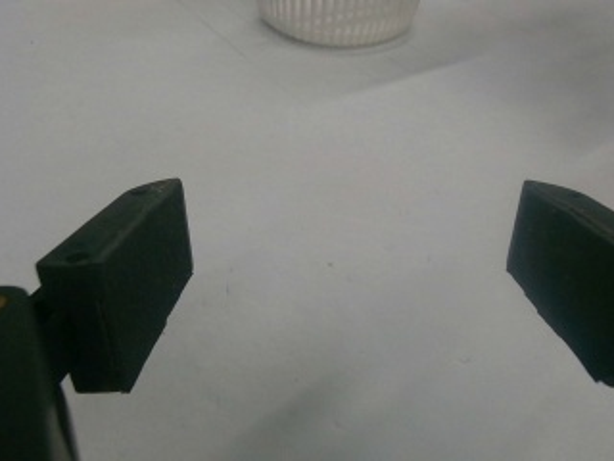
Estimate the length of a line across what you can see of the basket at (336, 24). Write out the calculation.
Real size ≈ 10.5 cm
Opposite edges: (269, 23), (409, 23)
Apparent size = 409 - 269 = 140 px
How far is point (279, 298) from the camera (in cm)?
15.9
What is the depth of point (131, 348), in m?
0.074
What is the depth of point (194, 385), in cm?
13.4
